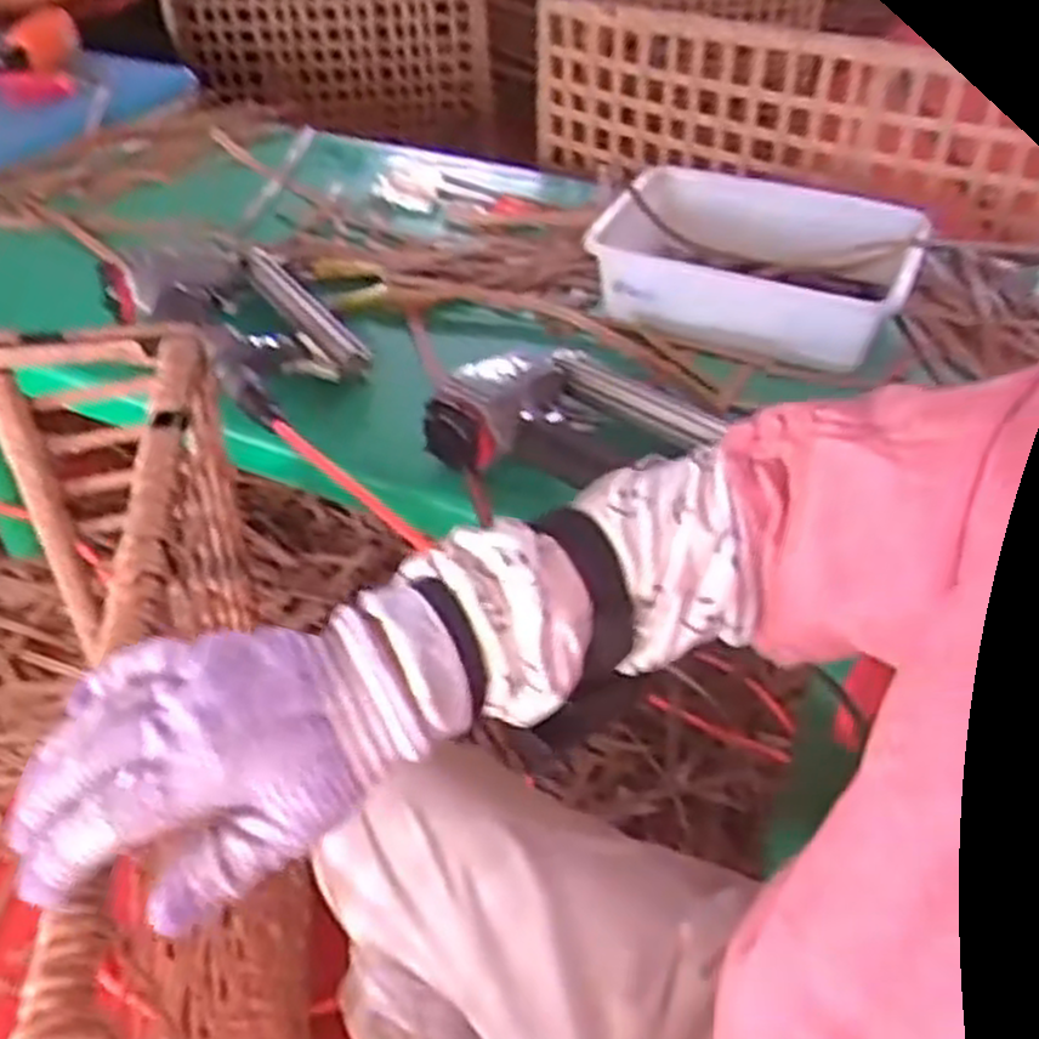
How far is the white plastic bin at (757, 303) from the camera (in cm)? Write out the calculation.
Endpoints: (587, 231), (908, 297)
Real span ≈ 29.5 cm
Span in pixels = √((908 - 587)² + (297 - 231)²) = 328 px
Focal length ≈ 970 px
Depth = focal length × real span / span in pixels = 970 × 29.5 / 328 = 87.2 cm
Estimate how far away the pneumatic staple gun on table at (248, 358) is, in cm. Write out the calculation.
Endpoints: (101, 264), (369, 366)
Real span ≈ 25.1 cm
Span in pixels = √((369 - 101)² + (366 - 264)²) = 287 px
Depth = focal length × real span / span in pixels = 970 × 25.1 / 287 = 84.8 cm
